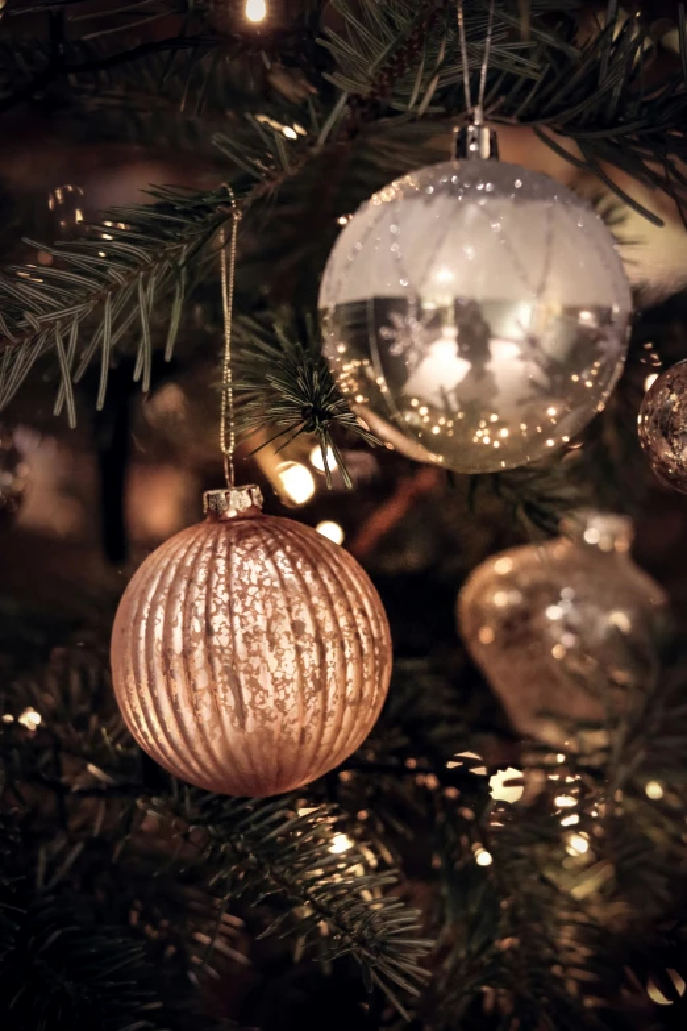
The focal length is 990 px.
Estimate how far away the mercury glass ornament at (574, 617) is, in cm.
58.5
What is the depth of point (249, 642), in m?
0.40
